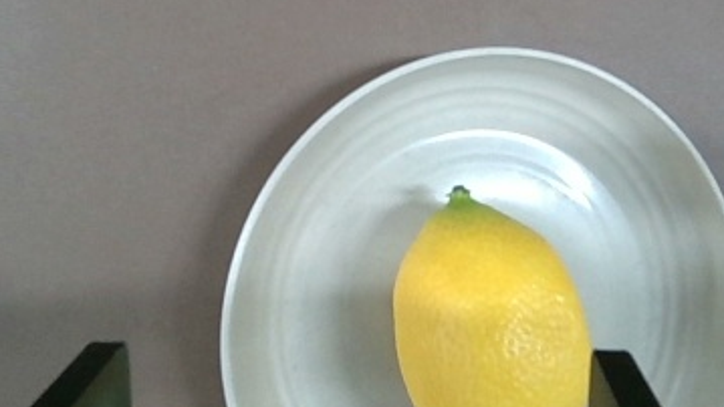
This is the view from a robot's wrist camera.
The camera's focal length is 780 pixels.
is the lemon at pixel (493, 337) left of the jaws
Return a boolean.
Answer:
False
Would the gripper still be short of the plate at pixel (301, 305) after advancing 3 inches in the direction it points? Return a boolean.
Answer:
True
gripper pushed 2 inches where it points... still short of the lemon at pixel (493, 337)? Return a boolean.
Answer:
True
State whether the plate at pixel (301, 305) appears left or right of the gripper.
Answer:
Left
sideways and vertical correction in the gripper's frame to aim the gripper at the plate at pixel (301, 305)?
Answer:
Left by 1.1 inches / down by 0.9 inches
